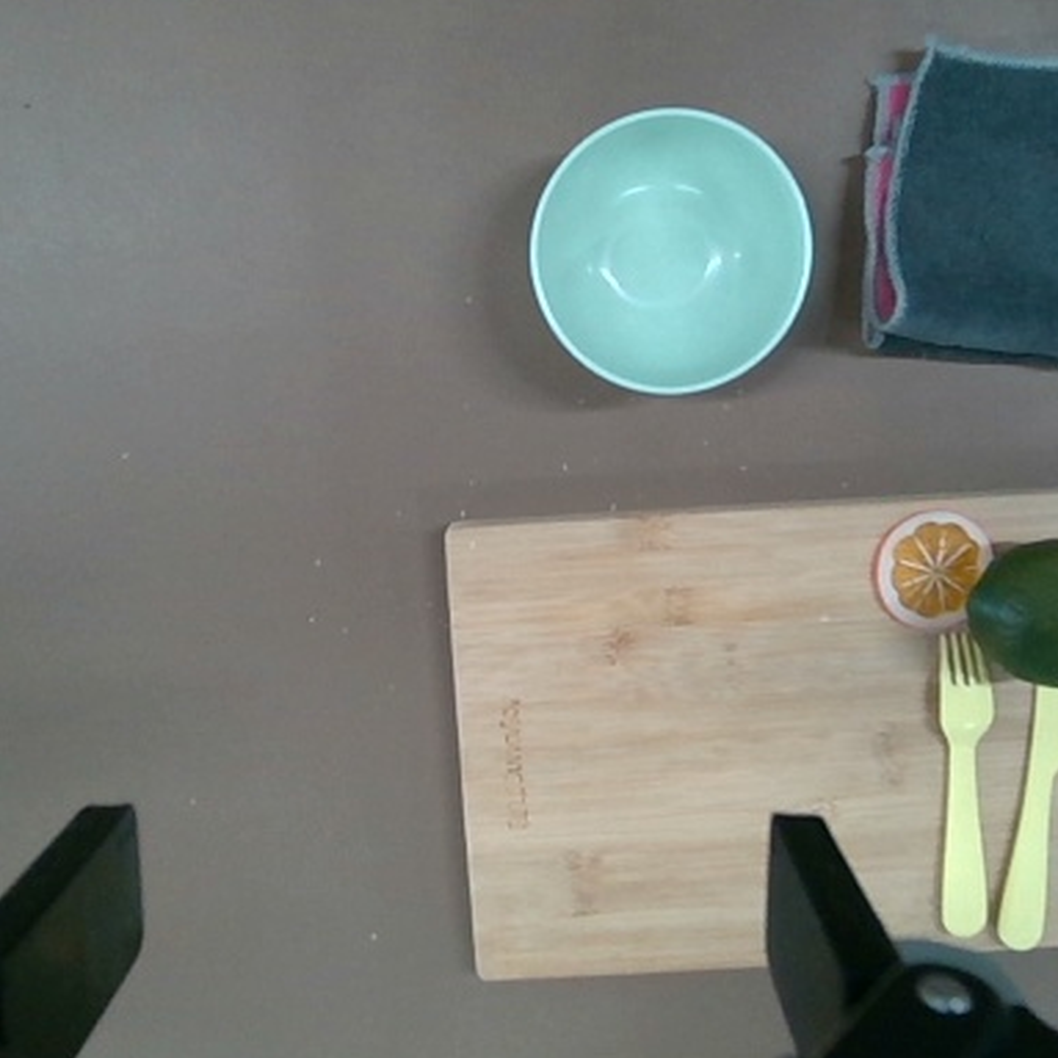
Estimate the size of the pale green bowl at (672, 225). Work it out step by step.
Real size: about 12.0 cm
Edges: (671, 109), (671, 393)
Size in the image = 393 - 109 = 284 px
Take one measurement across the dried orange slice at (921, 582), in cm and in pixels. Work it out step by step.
Real size: about 5.8 cm
Edges: (904, 623), (952, 512)
Size in the image = sqrt((952 - 904)^2 + (623 - 512)^2) = 121 px
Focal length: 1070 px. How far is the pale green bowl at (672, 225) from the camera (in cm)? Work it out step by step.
Depth = focal length * real size / size in the image = 1070 * 12.0 / 284 = 45.2 cm
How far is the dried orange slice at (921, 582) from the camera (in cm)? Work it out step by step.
Depth = focal length * real size / size in the image = 1070 * 5.8 / 121 = 51.3 cm
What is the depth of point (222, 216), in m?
0.50
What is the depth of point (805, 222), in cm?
44.8
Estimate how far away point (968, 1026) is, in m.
0.10
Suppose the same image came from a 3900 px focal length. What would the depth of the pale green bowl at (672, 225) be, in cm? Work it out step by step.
Depth = focal length * real size / size in the image = 3900 * 12.0 / 284 = 164.8 cm
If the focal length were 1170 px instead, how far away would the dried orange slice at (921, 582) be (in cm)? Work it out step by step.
Depth = focal length * real size / size in the image = 1170 * 5.8 / 121 = 56.1 cm
